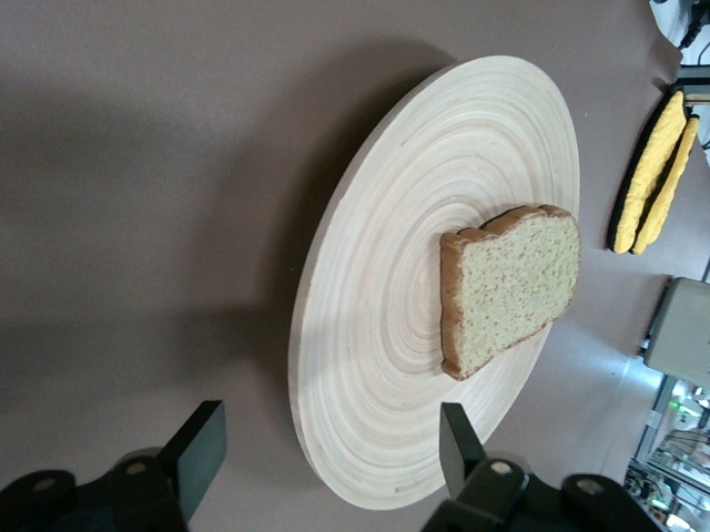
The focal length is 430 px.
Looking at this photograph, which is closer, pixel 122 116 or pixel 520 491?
pixel 520 491

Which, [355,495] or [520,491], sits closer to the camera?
[520,491]

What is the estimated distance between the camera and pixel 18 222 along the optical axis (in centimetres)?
14.3

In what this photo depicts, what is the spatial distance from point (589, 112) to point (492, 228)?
9.24 inches

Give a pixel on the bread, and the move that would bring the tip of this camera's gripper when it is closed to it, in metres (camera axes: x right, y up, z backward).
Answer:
(505, 287), offset (0.124, 0.049, -0.167)

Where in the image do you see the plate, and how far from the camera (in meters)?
(377,331), 0.273 meters

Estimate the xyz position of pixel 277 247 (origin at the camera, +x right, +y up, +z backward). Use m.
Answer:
(-0.041, 0.012, -0.221)

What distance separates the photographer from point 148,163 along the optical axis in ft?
0.543

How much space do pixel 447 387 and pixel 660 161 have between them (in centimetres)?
54.3

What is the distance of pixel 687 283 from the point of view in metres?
1.091

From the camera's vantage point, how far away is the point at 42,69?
0.137 meters

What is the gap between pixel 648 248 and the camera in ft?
2.689

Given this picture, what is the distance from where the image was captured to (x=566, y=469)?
0.854m

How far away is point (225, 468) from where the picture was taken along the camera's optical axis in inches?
9.31

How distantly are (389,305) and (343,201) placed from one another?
11.0cm

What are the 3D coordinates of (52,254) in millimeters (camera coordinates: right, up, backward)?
(-109, 6, -152)

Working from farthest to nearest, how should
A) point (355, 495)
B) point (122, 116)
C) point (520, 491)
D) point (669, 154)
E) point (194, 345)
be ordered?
point (669, 154), point (355, 495), point (194, 345), point (122, 116), point (520, 491)

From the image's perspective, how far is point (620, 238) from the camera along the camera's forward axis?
0.601m

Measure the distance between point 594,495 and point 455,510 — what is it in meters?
0.035
